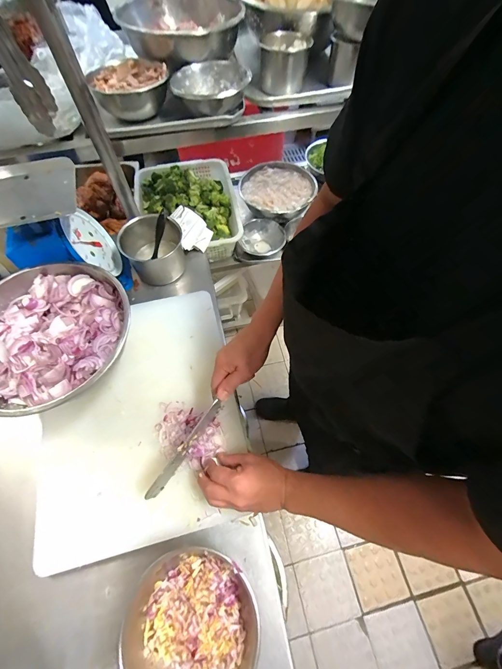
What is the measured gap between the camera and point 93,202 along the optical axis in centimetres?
97.1

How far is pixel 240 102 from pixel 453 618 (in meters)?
1.707

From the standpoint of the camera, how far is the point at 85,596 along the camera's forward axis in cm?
43.0

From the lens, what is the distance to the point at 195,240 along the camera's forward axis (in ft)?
2.315

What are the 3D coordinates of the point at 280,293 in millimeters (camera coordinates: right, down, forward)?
(46, -63, 442)

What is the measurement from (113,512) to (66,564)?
0.279 ft

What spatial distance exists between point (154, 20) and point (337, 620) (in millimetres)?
1872

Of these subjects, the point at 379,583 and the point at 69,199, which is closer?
the point at 69,199

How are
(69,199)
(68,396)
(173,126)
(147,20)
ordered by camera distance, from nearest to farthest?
(68,396), (69,199), (173,126), (147,20)

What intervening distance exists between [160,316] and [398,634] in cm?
132.2

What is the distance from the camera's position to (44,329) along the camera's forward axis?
0.526m

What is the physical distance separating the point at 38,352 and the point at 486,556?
23.82 inches

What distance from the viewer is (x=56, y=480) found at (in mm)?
482

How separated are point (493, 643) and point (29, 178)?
1.779m

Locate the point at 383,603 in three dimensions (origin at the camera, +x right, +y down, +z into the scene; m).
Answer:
(0.476, 0.963, 1.030)

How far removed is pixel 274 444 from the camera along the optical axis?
4.223 feet

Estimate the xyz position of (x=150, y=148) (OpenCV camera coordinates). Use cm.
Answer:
(-22.5, -41.8, 64.8)

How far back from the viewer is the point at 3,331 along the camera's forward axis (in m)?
0.503

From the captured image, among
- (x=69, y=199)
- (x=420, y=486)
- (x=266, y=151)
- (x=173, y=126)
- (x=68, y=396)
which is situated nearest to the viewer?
(x=420, y=486)

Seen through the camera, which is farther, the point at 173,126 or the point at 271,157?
the point at 271,157

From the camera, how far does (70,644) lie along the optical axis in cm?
41.0

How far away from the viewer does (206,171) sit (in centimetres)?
110.6

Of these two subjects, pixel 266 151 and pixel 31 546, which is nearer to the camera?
pixel 31 546
